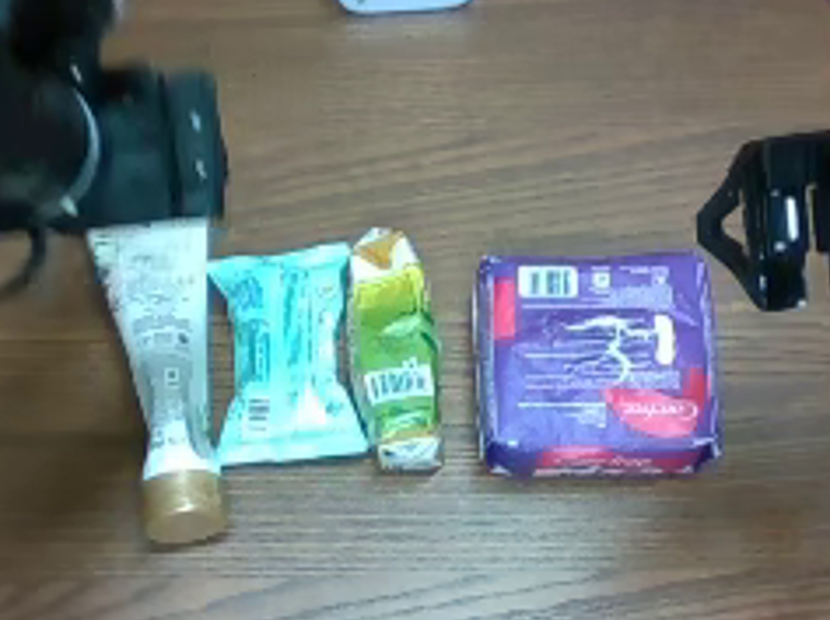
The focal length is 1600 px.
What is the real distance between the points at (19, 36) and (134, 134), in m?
0.090
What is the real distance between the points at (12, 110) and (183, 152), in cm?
16.6
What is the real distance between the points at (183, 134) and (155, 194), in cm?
3.4
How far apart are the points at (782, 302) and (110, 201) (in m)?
0.270
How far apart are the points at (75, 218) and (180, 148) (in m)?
0.053
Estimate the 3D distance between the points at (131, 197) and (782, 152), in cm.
25.7
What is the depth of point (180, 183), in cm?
66.4
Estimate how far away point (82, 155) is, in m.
0.616
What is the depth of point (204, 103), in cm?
66.8
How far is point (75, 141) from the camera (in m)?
0.607
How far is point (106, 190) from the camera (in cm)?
65.0
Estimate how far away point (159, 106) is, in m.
0.645
